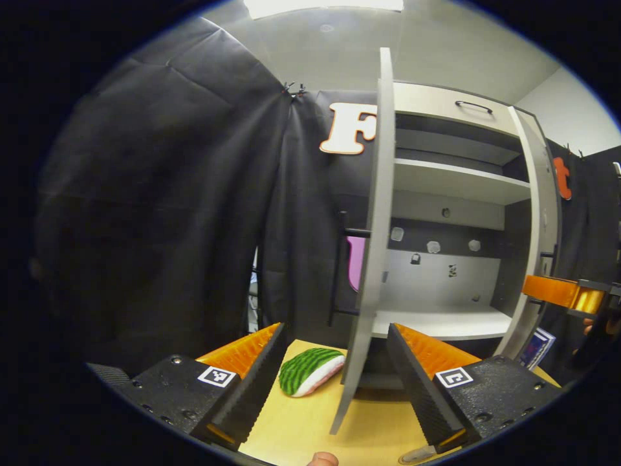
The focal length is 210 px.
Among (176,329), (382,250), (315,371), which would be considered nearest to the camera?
(382,250)

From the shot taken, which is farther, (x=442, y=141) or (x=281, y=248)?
(x=281, y=248)

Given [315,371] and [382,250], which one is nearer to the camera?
[382,250]

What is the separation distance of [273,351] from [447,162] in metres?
0.801

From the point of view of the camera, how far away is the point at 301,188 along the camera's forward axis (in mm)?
802

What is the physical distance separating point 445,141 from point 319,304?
0.837m

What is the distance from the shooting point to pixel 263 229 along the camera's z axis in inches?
30.12

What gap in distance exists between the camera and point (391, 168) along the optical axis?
0.169 meters

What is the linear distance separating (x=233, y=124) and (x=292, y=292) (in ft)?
2.451

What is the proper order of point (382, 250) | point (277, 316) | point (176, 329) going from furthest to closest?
point (277, 316), point (176, 329), point (382, 250)

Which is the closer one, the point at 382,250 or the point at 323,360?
the point at 382,250

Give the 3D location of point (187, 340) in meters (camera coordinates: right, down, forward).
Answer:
(-0.355, 0.328, 0.425)

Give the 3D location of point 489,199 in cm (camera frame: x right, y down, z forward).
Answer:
(58.9, -13.7, 49.0)

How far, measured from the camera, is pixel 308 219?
80.8 centimetres

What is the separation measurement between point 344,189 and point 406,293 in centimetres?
50.4

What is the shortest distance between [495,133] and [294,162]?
0.730 meters

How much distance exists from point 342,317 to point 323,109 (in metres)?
1.027

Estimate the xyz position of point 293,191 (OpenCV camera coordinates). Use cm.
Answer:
(-7.0, -18.6, 80.0)

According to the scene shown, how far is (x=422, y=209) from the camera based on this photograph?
638 mm

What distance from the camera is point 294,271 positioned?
2.719ft

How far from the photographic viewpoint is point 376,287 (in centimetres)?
17.2

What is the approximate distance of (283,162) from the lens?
77.4 cm

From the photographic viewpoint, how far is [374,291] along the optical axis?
0.173 meters
